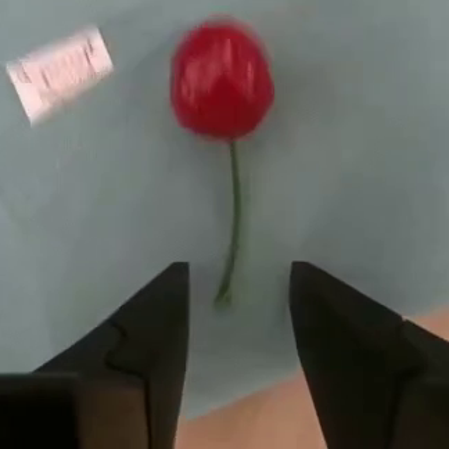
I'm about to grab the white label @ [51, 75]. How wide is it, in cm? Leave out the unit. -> 1.4
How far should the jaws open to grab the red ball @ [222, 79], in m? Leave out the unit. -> 0.021
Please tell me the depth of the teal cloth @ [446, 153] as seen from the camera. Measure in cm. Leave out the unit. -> 10.6
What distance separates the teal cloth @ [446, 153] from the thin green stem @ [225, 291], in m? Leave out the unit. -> 0.063
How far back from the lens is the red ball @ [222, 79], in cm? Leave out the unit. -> 9.2
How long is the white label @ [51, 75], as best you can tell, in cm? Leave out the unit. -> 2.5
